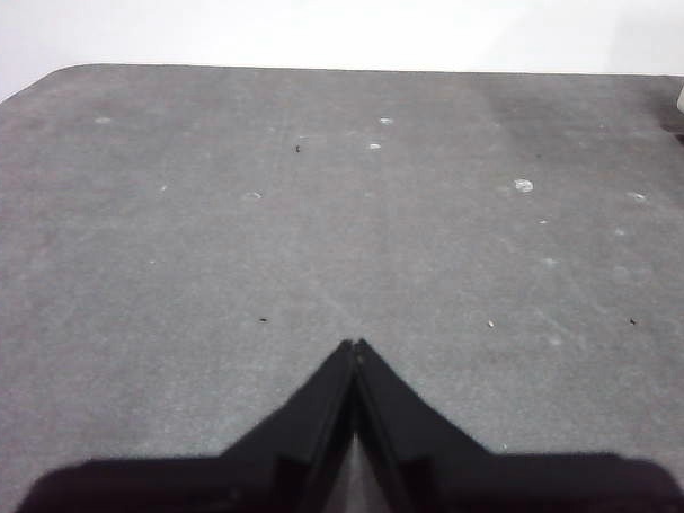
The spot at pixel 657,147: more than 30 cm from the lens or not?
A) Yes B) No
A
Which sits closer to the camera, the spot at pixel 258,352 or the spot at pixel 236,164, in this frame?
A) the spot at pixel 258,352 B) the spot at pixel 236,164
A
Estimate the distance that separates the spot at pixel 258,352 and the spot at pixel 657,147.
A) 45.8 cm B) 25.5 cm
A
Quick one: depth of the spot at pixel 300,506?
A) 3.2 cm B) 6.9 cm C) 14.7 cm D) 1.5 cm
B
